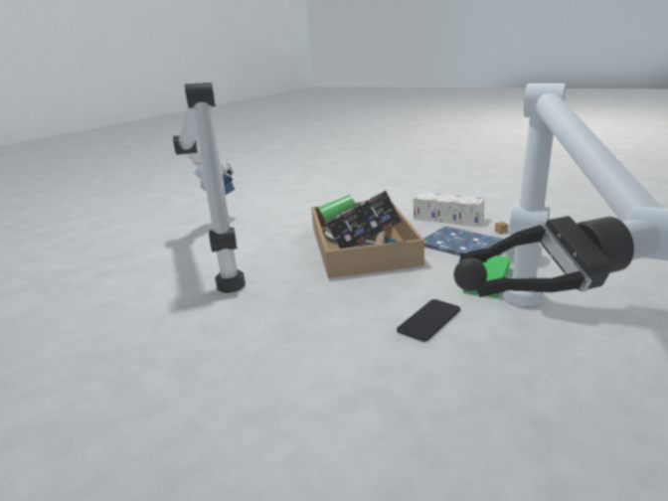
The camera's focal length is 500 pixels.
[request] How much extra distance from the camera does the book @ [458, 241] have compared with the ball @ [469, 274]? A rough figure will do.
[reply] Roughly 0.9 metres
[request] Between the box @ [448, 209] and the phone @ [428, 320], which is at greater depth?
[reply] The box
[request] distance camera the surface at [467, 188]
A rough figure will do.
[reply] Roughly 1.9 metres
[request] Estimate the distance that separates the ball @ [469, 274] and the phone @ [428, 320]. A rough figure will do.
[reply] Roughly 0.5 metres
[request] What distance separates the box @ [448, 209] from the book @ [458, 241]? A rough figure will do.
[reply] Roughly 0.2 metres
